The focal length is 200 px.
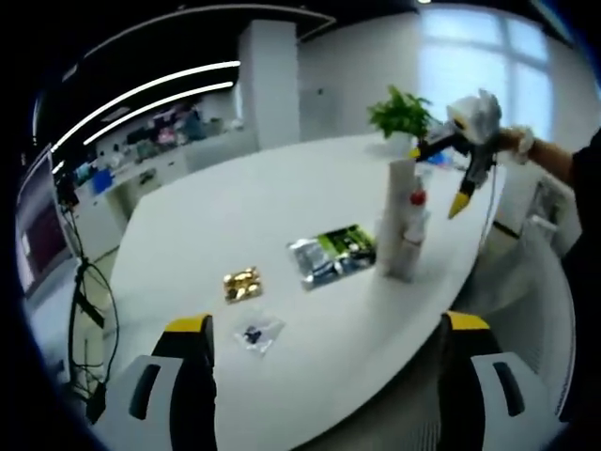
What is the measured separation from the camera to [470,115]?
0.554 ft

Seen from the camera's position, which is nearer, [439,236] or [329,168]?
[439,236]

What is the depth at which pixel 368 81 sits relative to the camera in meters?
2.047

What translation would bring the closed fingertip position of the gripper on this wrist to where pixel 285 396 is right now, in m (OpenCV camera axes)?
(-0.037, 0.136, 0.041)

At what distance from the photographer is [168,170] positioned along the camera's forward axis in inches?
64.35

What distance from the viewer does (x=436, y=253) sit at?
34.4 cm

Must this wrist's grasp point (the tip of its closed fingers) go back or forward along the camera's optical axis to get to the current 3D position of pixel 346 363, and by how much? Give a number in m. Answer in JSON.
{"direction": "forward", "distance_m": 0.076}

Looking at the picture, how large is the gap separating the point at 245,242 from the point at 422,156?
1.238ft

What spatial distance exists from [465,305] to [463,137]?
269 mm

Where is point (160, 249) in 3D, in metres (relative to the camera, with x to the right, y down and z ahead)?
(-0.405, 0.046, 0.378)

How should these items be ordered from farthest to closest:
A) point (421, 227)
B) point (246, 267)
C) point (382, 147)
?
point (382, 147), point (246, 267), point (421, 227)

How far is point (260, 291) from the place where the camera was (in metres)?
0.294

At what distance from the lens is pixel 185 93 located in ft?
9.432

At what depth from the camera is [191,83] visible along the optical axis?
2815mm

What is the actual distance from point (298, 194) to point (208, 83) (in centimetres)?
481.2

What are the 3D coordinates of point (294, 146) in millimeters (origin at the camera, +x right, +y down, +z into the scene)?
(-165, -521, 1137)

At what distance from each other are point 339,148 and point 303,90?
2755mm

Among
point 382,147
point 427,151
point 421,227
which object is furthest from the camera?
point 382,147

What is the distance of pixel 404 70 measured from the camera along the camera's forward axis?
1.645 m

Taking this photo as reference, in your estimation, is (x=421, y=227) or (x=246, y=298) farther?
(x=246, y=298)

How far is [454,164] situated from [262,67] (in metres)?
2.534

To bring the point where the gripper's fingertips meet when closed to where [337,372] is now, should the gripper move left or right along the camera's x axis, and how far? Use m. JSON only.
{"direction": "right", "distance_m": 0.022}

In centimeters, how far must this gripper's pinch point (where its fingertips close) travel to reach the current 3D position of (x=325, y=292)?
17.2

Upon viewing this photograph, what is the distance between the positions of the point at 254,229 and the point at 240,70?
302.4 cm

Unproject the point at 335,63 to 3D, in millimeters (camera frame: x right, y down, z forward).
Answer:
(214, -2517, 2204)

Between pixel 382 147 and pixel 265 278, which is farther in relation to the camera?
pixel 382 147

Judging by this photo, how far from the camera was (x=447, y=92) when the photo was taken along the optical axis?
1436 millimetres
